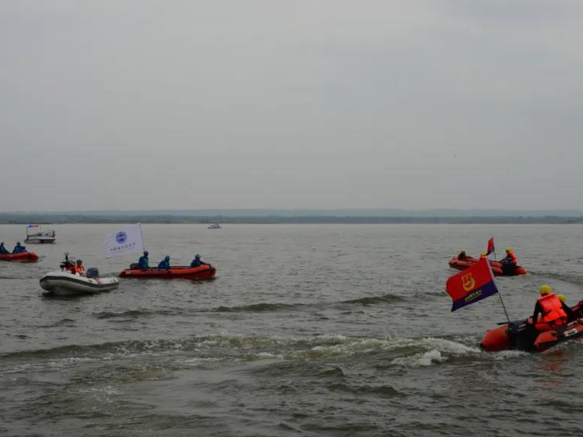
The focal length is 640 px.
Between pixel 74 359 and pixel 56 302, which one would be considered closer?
pixel 74 359

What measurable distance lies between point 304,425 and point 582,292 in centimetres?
2455

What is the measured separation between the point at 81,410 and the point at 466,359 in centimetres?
975

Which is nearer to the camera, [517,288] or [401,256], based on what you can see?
[517,288]

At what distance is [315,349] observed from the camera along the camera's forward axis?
1767 centimetres

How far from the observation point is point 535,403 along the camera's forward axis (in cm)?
1323

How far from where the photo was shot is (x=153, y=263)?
59.0m

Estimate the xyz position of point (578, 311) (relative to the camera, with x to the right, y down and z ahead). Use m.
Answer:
(8.57, 2.80, 19.46)

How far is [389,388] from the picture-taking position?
14116mm

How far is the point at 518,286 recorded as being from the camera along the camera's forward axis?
114 feet

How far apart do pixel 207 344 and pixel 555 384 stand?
30.3 feet

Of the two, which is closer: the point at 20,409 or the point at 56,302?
the point at 20,409

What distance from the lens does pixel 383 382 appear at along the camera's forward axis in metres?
14.7

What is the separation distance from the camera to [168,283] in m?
36.5

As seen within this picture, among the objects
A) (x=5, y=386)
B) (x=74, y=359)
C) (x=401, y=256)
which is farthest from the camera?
(x=401, y=256)

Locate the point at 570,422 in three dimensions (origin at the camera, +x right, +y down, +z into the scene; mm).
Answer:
(5191, 3797, 12139)

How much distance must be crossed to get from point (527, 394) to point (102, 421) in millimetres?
8768

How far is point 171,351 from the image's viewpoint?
17.6m

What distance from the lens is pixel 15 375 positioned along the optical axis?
14.8 metres

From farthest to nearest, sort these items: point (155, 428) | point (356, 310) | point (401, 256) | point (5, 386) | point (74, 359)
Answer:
point (401, 256)
point (356, 310)
point (74, 359)
point (5, 386)
point (155, 428)

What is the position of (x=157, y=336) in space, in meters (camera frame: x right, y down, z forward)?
(-4.20, 3.70, 20.00)

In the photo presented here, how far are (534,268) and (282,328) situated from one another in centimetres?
3087

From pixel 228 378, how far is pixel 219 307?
12.0 m
